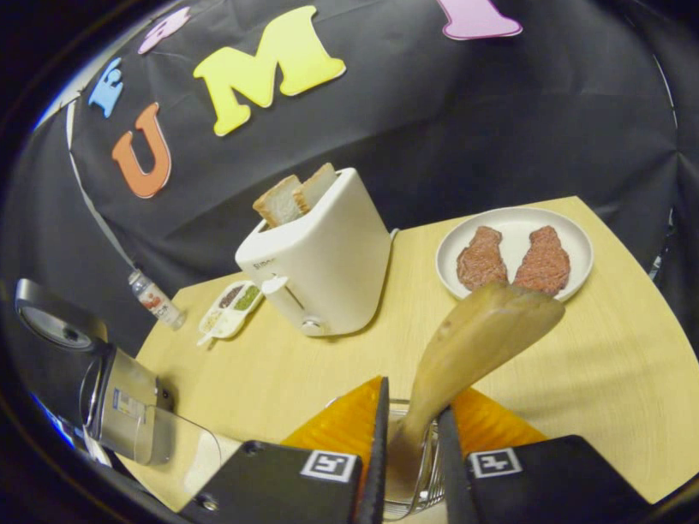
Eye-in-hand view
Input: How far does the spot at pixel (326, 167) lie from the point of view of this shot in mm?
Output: 383 mm
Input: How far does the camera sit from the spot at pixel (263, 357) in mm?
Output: 390 mm
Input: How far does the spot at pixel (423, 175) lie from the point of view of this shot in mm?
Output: 550 mm
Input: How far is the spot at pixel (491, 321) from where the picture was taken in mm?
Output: 70 mm
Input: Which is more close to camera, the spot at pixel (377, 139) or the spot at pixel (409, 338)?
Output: the spot at pixel (409, 338)
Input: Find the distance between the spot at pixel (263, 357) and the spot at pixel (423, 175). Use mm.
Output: 499 mm
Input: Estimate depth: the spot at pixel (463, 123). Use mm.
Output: 457 mm
